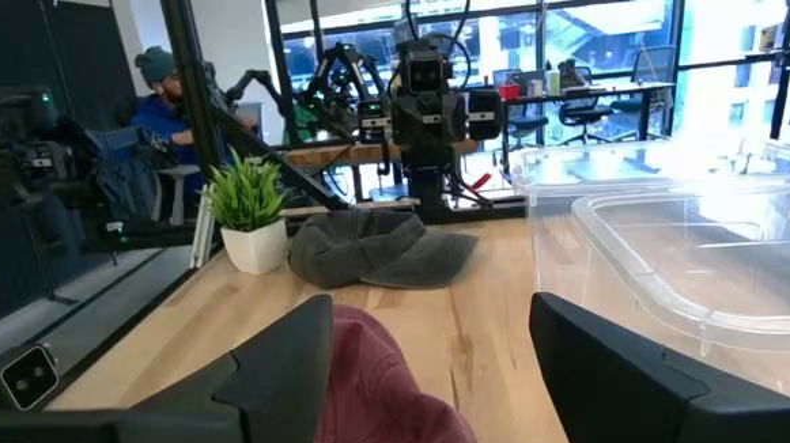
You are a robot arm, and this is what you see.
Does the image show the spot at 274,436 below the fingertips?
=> yes
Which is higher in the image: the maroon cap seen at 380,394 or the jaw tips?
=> the jaw tips
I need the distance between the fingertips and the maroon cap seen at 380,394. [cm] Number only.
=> 22.2
